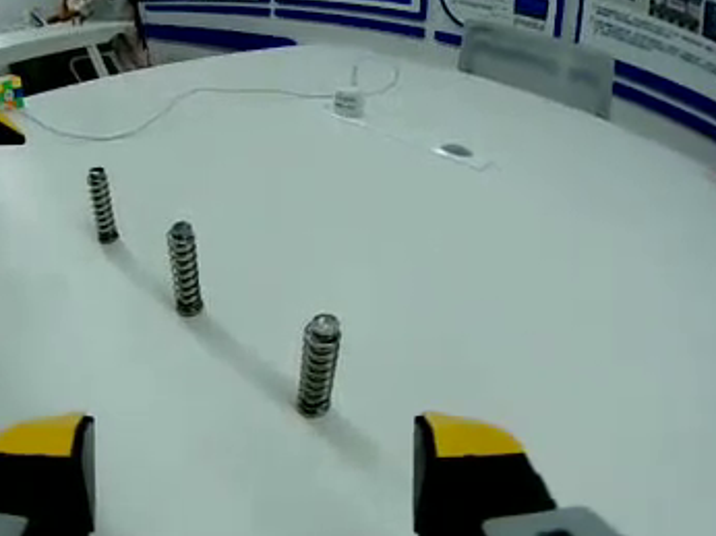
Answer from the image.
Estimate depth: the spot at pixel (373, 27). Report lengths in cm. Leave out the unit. 219.8
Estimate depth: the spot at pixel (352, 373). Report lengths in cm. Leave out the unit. 23.0
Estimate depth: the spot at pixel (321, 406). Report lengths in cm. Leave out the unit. 20.2
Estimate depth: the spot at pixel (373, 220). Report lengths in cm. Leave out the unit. 36.2
